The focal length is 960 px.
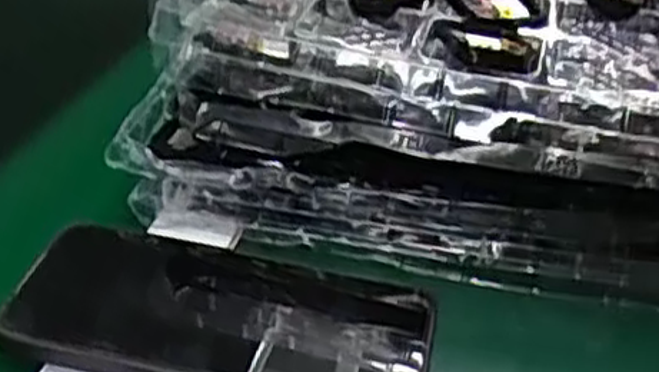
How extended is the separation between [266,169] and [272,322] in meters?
0.088

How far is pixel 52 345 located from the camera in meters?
0.353

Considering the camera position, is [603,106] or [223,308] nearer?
[603,106]

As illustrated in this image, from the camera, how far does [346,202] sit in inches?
16.41

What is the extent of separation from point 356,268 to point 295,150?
0.061 metres

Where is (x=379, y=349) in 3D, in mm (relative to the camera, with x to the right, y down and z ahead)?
(24, 78, 459)

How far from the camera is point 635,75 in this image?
41.9 cm

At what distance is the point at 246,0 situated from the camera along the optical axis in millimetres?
464

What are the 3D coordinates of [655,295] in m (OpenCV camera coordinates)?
(0.138, 0.046, 0.405)

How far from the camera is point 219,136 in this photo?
0.414m

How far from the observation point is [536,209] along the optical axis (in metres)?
0.398

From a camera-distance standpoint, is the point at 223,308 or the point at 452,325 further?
the point at 223,308

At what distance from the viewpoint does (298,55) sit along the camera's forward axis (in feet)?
1.357

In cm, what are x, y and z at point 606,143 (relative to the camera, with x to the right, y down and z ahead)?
(11.1, -1.7, 38.2)

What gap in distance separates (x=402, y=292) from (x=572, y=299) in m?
0.074

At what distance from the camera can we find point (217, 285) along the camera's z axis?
457 mm

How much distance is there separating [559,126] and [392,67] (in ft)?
0.239

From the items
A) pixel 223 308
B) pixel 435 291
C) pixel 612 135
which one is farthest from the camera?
pixel 223 308

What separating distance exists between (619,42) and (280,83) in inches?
6.24

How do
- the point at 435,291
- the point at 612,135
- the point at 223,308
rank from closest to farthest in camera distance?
the point at 612,135 < the point at 435,291 < the point at 223,308

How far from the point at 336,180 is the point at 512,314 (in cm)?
9.5

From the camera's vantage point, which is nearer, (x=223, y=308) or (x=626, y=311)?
(x=626, y=311)

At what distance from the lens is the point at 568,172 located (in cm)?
39.0
